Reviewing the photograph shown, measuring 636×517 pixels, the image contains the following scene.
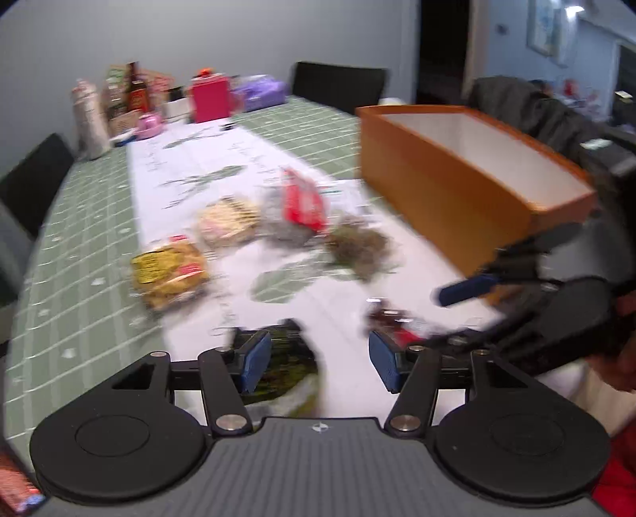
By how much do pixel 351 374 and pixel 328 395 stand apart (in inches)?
1.00

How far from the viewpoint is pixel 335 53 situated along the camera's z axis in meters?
1.106

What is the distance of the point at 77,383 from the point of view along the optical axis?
0.197m

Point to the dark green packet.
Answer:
(284, 368)

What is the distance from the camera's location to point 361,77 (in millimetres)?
771

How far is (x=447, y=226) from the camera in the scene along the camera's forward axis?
0.296 metres

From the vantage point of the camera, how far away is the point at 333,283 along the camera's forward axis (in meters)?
0.292

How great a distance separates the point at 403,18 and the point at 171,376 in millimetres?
1756

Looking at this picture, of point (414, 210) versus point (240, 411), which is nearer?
point (240, 411)

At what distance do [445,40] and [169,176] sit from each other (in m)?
2.697

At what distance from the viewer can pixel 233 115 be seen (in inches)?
31.07

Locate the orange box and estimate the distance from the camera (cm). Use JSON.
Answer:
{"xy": [449, 191], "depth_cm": 27.5}

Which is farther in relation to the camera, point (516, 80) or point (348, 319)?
point (516, 80)

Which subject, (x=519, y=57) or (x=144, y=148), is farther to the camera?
(x=519, y=57)

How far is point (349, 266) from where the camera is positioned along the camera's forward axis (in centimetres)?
30.4

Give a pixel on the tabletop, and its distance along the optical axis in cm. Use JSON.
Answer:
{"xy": [80, 222], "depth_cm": 40.2}

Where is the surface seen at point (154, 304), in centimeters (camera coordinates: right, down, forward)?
(-15.8, 3.7, 25.1)

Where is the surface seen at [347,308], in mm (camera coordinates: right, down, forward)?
(26, 39, 270)

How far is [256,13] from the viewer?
828mm

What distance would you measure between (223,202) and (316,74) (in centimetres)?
77.9
